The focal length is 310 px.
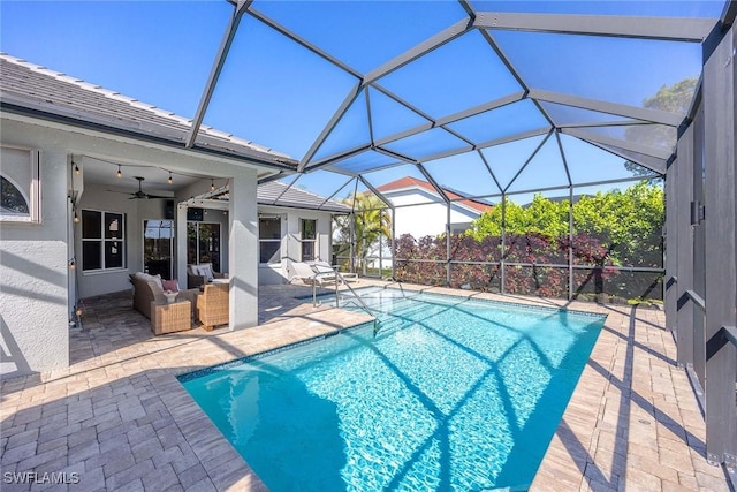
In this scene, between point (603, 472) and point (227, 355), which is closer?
point (603, 472)

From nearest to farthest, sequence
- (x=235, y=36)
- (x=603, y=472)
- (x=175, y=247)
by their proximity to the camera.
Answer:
1. (x=603, y=472)
2. (x=235, y=36)
3. (x=175, y=247)

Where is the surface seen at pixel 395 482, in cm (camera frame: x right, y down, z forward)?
(28, 247, 324)

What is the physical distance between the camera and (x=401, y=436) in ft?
13.0

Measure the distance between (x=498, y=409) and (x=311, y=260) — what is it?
12807mm

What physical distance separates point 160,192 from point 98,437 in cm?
1071

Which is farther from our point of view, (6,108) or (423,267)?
(423,267)

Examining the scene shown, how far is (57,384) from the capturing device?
4379 mm

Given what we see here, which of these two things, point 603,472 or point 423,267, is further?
point 423,267

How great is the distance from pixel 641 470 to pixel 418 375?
10.9 ft

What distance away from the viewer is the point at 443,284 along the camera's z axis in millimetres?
14258

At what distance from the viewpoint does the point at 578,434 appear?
3.26m

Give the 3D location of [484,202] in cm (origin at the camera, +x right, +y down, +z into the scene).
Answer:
(799, -302, 2139)

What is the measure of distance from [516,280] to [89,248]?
15525 mm

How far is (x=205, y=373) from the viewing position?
5.11 meters

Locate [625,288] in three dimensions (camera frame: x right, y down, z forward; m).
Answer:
(8.55, 1.41, 10.28)

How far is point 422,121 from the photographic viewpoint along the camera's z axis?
7.91 metres

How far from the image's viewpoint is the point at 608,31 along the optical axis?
3895 mm

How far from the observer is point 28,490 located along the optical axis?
2.61 meters

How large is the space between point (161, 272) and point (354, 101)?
10904 millimetres

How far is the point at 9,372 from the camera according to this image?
449 centimetres

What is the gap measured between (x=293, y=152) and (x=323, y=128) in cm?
151

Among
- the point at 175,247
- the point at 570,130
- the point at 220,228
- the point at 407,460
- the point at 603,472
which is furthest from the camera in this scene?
the point at 220,228
